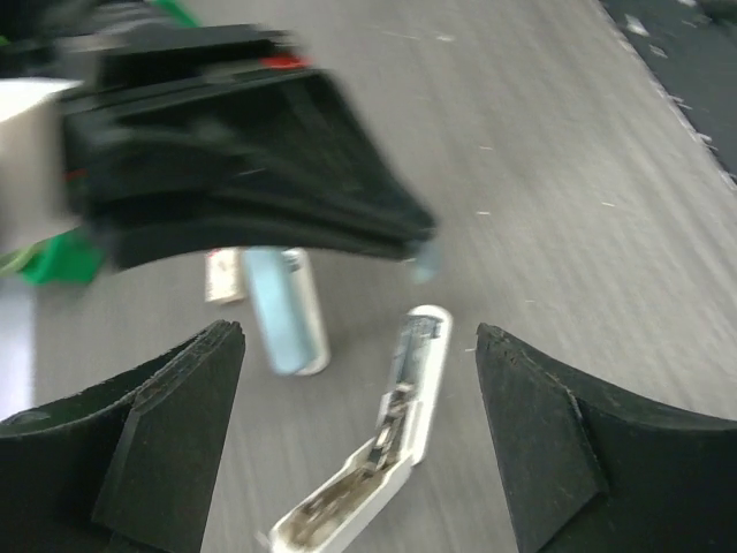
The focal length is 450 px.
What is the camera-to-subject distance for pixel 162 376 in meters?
0.096

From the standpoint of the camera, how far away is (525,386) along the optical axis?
107mm

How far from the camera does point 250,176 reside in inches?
5.99

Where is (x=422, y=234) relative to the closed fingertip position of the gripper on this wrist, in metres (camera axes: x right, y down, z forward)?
(0.024, -0.036, 0.030)

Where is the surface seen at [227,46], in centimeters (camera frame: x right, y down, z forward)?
(-5.1, -8.3, 16.1)

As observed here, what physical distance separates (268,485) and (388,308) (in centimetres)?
16.6

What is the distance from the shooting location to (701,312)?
23.9 cm

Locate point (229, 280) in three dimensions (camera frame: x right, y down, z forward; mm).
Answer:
(-123, 1, 399)

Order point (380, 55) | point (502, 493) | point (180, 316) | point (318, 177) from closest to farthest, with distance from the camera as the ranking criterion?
point (318, 177) < point (502, 493) < point (380, 55) < point (180, 316)

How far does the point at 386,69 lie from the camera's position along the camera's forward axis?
38.8cm

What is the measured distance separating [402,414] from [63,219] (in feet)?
0.671

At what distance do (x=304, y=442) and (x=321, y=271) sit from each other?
134 mm

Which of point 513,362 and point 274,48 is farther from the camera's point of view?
point 274,48

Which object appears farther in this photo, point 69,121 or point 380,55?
point 380,55

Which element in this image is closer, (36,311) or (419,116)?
(419,116)

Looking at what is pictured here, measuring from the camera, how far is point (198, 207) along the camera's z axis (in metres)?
0.160

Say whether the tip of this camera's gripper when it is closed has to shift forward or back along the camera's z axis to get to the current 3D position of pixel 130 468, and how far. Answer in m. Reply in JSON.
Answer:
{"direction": "back", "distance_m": 0.070}

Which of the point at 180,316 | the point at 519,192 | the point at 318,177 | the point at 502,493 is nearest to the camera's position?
the point at 318,177

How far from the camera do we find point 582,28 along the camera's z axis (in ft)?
1.013

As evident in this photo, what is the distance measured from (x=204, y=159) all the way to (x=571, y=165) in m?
0.239

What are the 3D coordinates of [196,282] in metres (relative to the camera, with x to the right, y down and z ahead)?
(-0.171, 0.004, 0.444)

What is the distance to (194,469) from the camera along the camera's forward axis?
0.108 meters

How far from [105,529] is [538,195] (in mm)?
289

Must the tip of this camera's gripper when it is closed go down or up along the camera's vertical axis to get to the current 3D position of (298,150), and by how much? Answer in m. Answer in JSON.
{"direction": "up", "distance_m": 0.066}

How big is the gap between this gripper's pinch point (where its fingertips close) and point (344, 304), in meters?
0.204

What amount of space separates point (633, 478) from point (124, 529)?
0.272 ft

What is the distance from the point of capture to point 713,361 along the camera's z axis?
0.232 m
